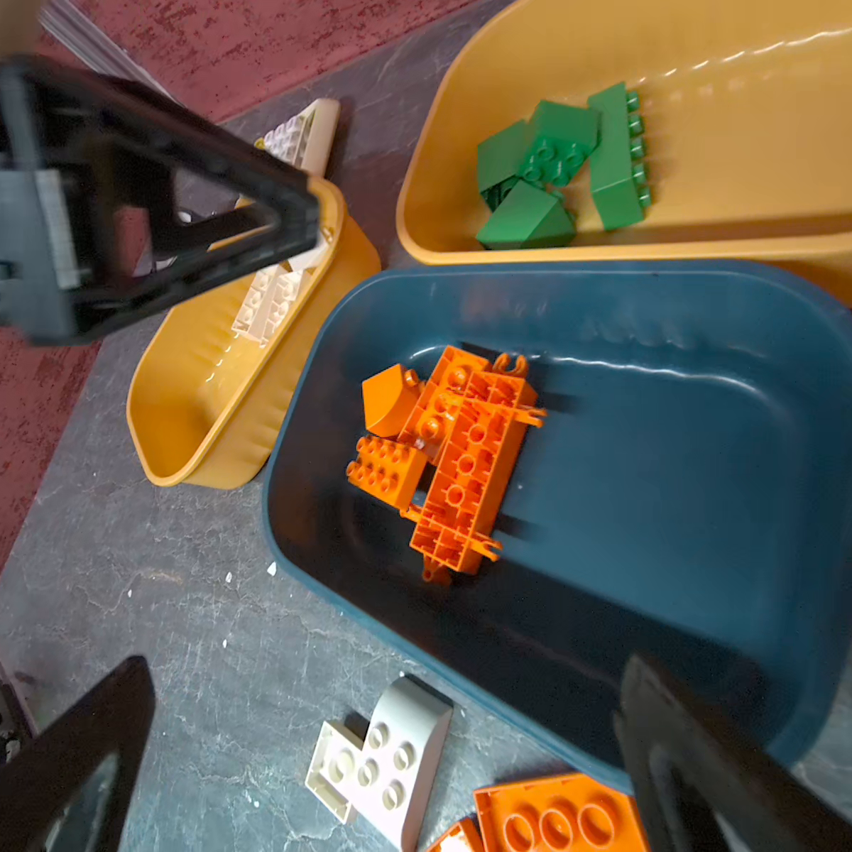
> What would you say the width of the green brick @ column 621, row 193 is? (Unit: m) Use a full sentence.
The span of the green brick @ column 621, row 193 from edge to edge is 0.027 m.
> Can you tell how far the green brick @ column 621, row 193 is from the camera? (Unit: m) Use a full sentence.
The green brick @ column 621, row 193 is at a depth of 0.241 m.
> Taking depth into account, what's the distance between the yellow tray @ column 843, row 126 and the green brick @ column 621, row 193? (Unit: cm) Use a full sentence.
The distance from the yellow tray @ column 843, row 126 to the green brick @ column 621, row 193 is 9.1 cm.
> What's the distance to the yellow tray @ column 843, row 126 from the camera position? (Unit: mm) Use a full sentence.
The yellow tray @ column 843, row 126 sits 213 mm from the camera.
